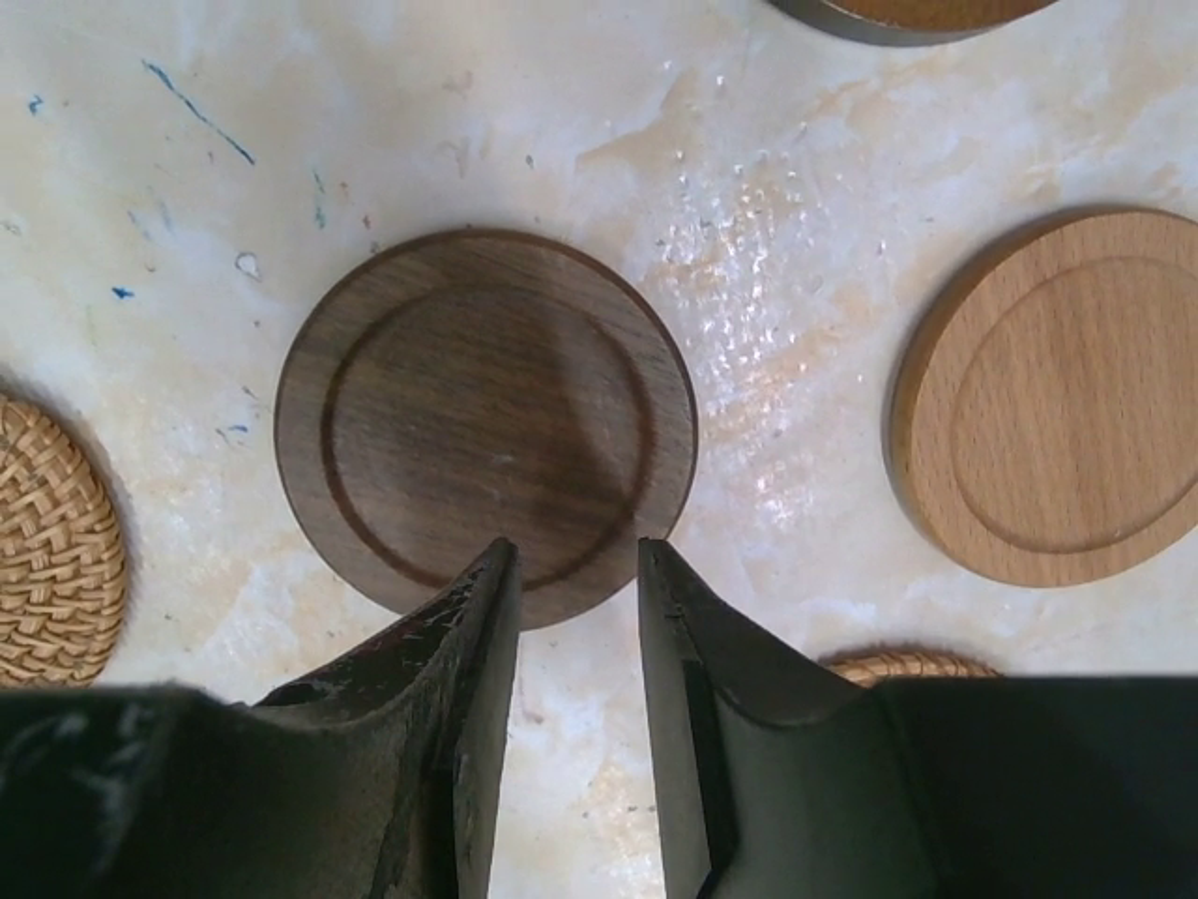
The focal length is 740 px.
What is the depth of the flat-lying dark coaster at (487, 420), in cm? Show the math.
Real size ~ 8.8 cm
Edges: (275, 397), (696, 454)
Size in the image = sqrt((696 - 275)**2 + (454 - 397)**2) = 425 px
Distance from the camera = focal length * real size / size in the image = 740 * 8.8 / 425 = 15.3 cm
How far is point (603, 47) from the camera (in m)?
0.141
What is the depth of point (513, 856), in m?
0.199
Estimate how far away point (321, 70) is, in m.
0.138
